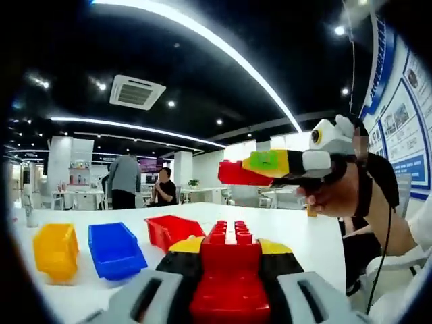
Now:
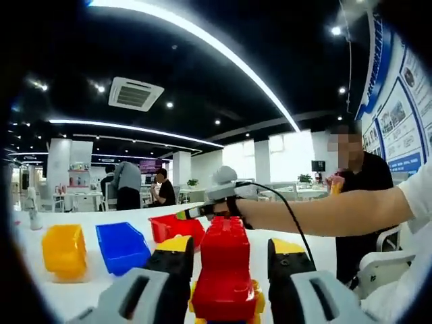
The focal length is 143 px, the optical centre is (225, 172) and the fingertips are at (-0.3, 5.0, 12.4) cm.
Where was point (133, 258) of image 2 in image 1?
[125, 262]
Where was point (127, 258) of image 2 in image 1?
[120, 261]
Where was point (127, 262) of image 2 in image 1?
[119, 266]
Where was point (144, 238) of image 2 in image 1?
[137, 241]
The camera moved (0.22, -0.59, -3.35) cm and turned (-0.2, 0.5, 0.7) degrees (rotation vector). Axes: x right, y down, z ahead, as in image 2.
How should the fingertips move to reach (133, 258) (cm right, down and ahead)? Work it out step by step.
Match in image 1: (125, 262)
Lens distortion: too large to triangulate
Depth by eye ≈ 20.8 cm
Right of the camera ≈ -19.0 cm
Down from the camera ≈ 17.6 cm
Offset = (right, down, depth) − fingertips = (-19.0, 17.6, 20.8) − (-0.3, 5.0, 12.4) = (-18.7, 12.6, 8.4) cm
Between the fingers? no
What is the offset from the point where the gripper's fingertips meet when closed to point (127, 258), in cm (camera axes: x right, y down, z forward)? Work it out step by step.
Match in image 1: (120, 261)
Lens distortion: too large to triangulate
Depth by eye ≈ 20.0 cm
Right of the camera ≈ -19.9 cm
Down from the camera ≈ 17.3 cm
Offset = (right, down, depth) − fingertips = (-19.9, 17.3, 20.0) − (-0.3, 5.0, 12.4) = (-19.6, 12.3, 7.6) cm
Between the fingers? no
